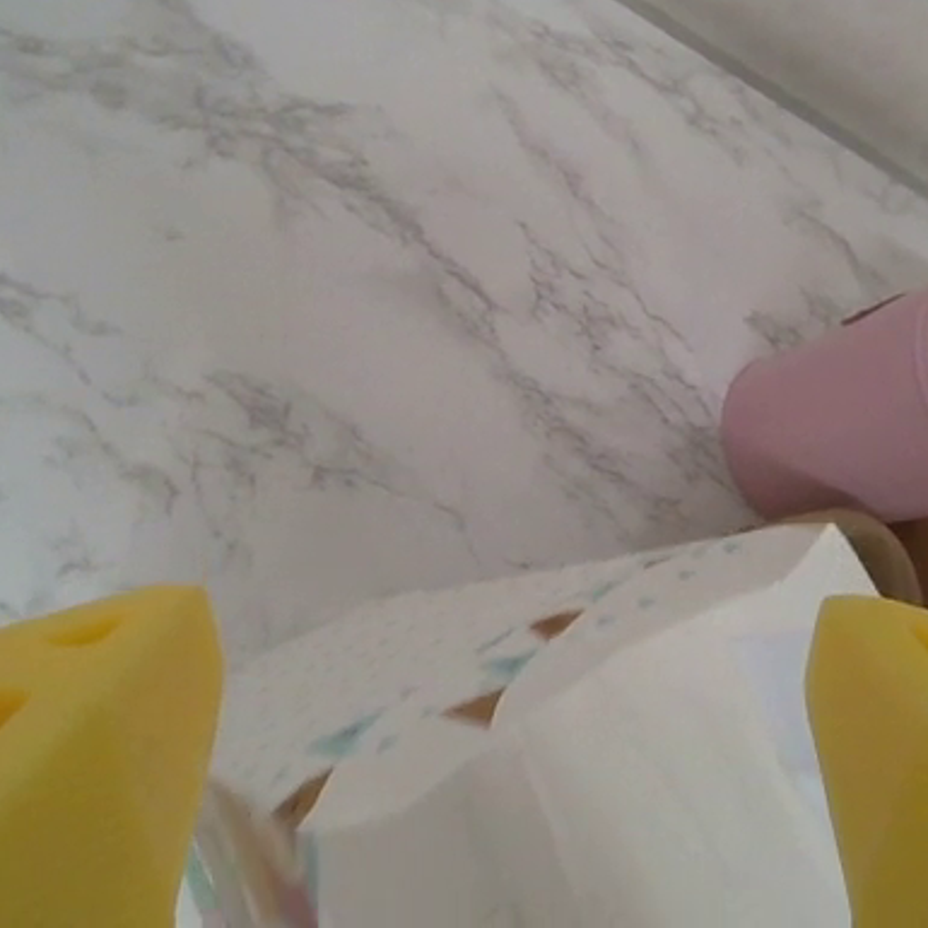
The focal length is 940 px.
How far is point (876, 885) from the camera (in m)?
0.079
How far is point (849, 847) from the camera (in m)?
0.085
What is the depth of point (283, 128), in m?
0.460
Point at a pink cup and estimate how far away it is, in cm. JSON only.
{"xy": [861, 420], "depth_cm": 43.9}
